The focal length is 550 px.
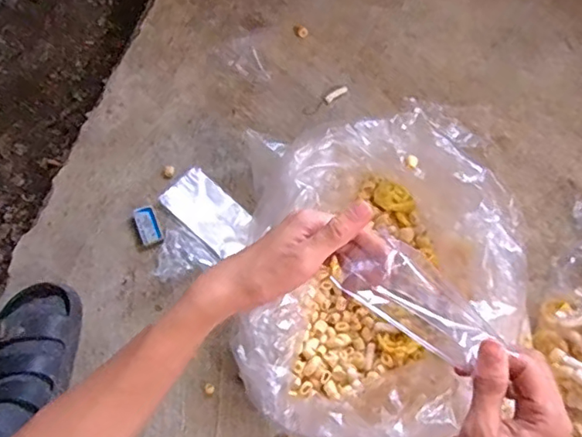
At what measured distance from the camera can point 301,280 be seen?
40.3cm

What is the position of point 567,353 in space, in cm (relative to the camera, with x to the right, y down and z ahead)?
(32.6, 16.3, 66.9)

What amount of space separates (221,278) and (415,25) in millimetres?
647

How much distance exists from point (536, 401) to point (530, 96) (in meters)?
0.595

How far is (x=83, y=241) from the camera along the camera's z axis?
0.742 meters

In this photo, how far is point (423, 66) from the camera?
0.868 metres

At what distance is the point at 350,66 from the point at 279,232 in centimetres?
51.9

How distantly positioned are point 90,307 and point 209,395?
20.0 centimetres

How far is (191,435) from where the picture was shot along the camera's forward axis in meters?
0.661

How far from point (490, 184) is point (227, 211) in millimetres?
333

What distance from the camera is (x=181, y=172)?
77.9 cm

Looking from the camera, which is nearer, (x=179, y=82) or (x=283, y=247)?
(x=283, y=247)

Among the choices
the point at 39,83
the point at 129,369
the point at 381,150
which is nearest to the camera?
the point at 129,369

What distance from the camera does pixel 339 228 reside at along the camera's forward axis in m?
0.395

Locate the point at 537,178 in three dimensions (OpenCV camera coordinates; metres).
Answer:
(0.346, -0.055, 0.808)

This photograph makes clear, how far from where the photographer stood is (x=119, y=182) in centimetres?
77.6

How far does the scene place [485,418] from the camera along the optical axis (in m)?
0.374

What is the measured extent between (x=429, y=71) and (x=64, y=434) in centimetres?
71.9

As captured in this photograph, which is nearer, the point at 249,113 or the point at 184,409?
the point at 184,409

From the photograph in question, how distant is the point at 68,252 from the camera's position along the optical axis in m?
0.736

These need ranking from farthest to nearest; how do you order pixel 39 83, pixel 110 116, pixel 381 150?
pixel 39 83, pixel 110 116, pixel 381 150

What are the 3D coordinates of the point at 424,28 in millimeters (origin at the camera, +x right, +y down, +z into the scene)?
(206, -297, 896)

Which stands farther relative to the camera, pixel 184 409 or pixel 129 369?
pixel 184 409
